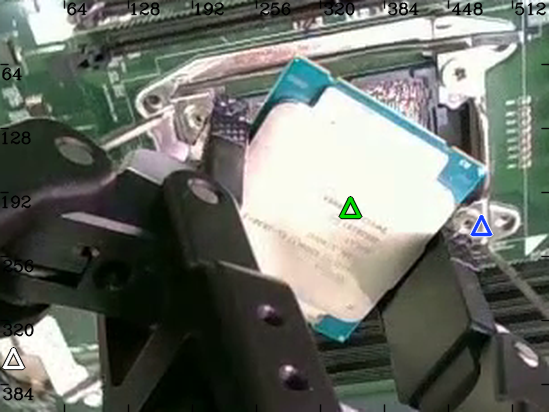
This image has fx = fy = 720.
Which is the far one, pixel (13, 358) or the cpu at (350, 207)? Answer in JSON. {"result": "pixel (13, 358)"}
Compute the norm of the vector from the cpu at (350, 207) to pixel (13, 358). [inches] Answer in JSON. {"result_in": 5.8}
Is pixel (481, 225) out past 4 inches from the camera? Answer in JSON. {"result": true}
